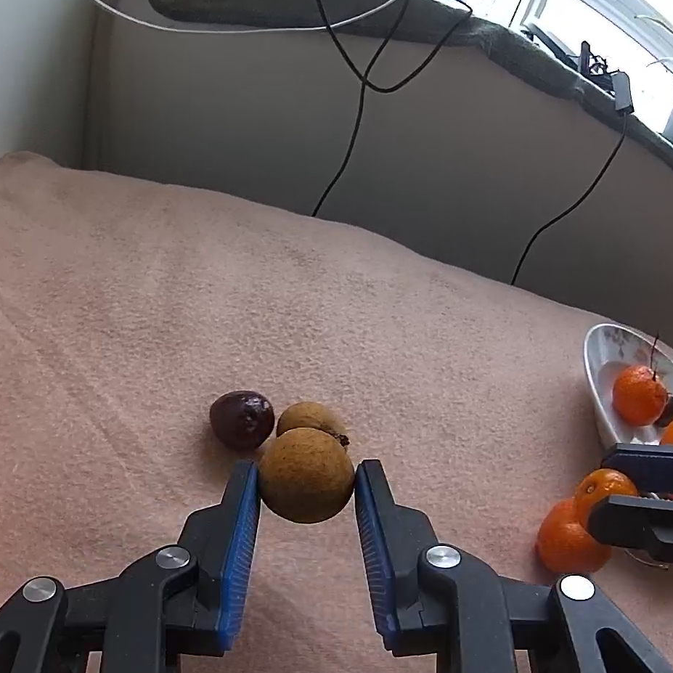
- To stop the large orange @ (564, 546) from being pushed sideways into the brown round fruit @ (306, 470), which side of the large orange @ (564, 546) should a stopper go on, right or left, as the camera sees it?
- left
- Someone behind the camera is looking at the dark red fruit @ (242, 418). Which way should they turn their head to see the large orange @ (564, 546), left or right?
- right
